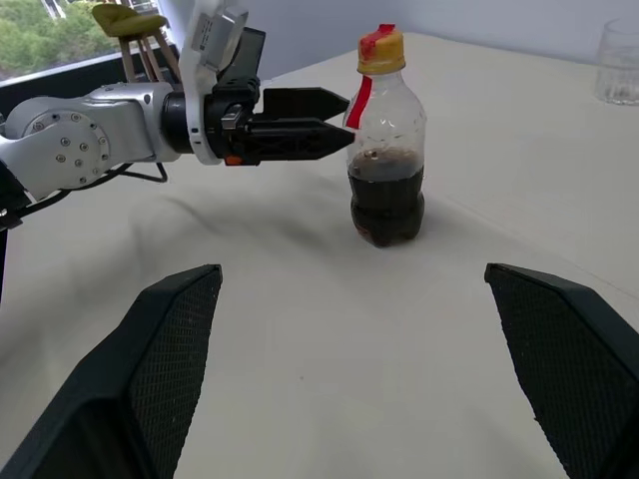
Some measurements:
If a gripper carried one of them right in front of its camera, which would leave less of the scene visible, the yellow cap at pixel x=382, y=45 or the dark drink at pixel x=386, y=205?
Answer: The dark drink
Would a sticker reading 'bigger of the pair' be misplaced if it went on the dark drink at pixel x=386, y=205 rather than the yellow cap at pixel x=382, y=45?
Answer: No
